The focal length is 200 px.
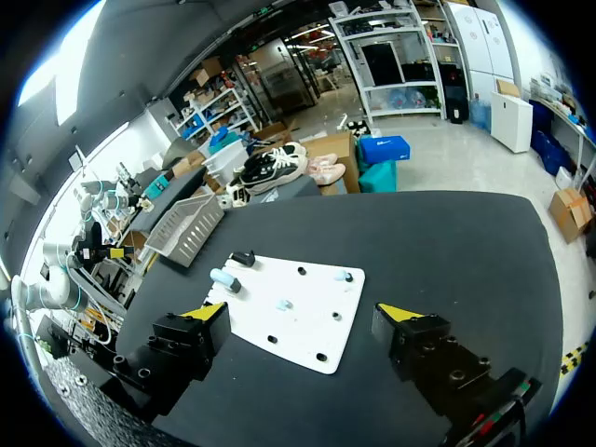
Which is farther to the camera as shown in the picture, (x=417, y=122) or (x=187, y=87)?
(x=187, y=87)

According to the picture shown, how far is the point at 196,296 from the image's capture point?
40.1cm

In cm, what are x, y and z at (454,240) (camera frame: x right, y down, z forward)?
(24.4, 1.1, 24.5)

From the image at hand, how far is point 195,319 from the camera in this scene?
0.071 metres

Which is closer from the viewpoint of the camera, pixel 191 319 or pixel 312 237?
pixel 191 319

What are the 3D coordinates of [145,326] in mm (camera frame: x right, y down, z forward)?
(-475, 282, 406)

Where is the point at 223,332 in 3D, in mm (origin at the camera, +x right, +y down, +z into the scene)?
(-42, 53, 89)

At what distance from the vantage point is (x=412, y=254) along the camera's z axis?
268mm

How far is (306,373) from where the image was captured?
0.706ft

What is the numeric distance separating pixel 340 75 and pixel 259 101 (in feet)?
10.220

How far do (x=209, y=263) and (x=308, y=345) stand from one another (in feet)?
1.126

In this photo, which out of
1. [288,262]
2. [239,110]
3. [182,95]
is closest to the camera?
[288,262]

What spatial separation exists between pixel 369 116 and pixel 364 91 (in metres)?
0.409

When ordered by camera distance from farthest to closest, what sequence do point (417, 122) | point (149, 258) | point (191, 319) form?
point (149, 258), point (417, 122), point (191, 319)

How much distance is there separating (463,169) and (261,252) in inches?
72.26

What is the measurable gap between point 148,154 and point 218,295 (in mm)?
5089

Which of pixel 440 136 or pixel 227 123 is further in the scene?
pixel 227 123

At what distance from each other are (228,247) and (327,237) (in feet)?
0.851

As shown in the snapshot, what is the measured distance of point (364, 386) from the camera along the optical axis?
177 millimetres

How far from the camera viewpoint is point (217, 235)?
1.771ft

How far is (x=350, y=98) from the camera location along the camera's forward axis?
3683 millimetres

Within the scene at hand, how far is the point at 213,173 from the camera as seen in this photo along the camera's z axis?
5.483 feet

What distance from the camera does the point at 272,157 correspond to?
0.808 meters
